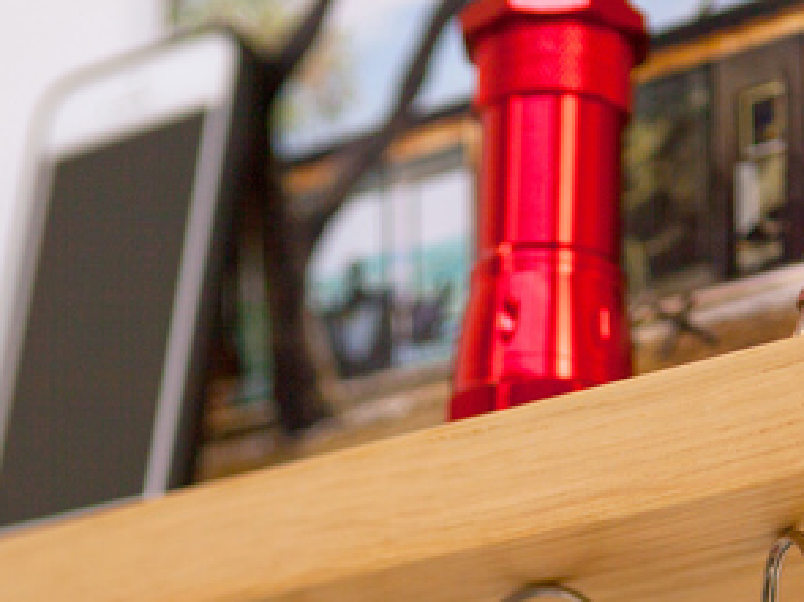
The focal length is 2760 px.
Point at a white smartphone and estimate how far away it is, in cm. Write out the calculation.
Location: (115, 284)
Opposite edges: (44, 518), (181, 39)
Size in pixels = sqrt((181 - 44)^2 + (518 - 39)^2) = 498 px
Actual size ≈ 11.6 cm
Depth = focal length * actual size / size in pixels = 2760 * 11.6 / 498 = 64.3 cm
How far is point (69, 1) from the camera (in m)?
0.73
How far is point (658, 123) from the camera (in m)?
0.58
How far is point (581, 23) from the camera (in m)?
0.54
